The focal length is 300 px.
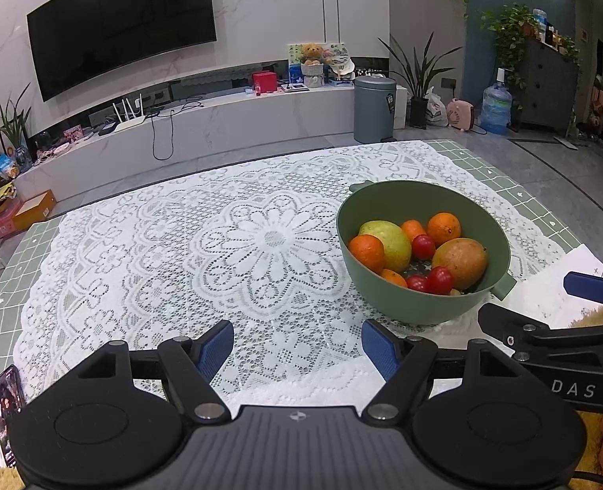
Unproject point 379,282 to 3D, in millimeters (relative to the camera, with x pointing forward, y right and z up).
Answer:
(248, 67, -32)

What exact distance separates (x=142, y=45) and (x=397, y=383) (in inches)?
76.75

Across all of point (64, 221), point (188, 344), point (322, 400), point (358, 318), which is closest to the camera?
point (188, 344)

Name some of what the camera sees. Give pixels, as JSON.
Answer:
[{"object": "phone", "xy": [5, 410]}]

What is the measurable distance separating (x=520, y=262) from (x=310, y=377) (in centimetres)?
34.6

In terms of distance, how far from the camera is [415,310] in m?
0.250

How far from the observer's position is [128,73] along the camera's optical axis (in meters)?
1.389

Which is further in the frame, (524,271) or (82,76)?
(82,76)

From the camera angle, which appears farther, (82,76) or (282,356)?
(82,76)

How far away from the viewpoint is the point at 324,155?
2.045 ft

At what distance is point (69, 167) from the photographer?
55.35 inches

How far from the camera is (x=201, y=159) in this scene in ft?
5.432

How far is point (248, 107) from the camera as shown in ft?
5.159

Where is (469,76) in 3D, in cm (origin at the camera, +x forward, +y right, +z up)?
(196.0, 146.5, 147.7)

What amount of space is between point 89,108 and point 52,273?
1.747m

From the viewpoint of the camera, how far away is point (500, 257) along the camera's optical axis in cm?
27.2

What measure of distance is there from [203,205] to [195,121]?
129.3 centimetres

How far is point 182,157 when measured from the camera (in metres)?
1.638
